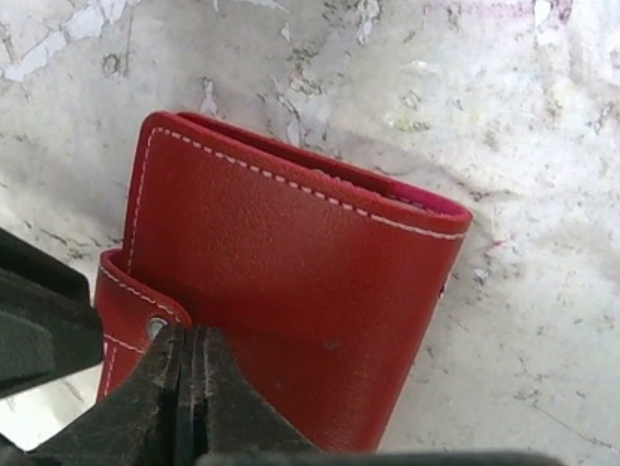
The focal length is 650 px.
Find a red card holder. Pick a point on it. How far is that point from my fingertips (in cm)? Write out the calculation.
Where the fingertips would meet: at (190, 339), depth ≈ 14.9 cm
Red card holder: at (292, 250), depth ≈ 13.7 cm
Ahead = object depth − fingertip depth = 13.7 − 14.9 = -1.2 cm
Right of the fingertips ≈ 2.2 cm
Down from the fingertips ≈ -2.0 cm
Total distance = √(ahead² + right² + down²) = √((-1.2)² + 2.2² + (-2.0)²) = 3.2 cm
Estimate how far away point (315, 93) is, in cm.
14.6
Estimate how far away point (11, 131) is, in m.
0.194
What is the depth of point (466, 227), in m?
0.129
